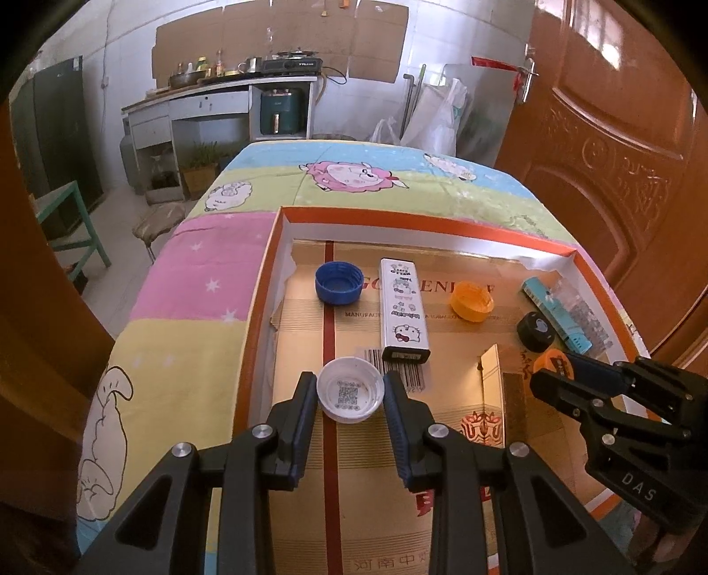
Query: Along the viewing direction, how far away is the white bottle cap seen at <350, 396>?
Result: 12.2 cm.
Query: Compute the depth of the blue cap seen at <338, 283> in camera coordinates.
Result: 17.0 cm.
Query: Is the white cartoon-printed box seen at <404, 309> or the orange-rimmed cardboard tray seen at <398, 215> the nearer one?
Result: The white cartoon-printed box.
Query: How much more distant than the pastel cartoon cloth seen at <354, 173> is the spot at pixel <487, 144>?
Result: 80.4 cm.
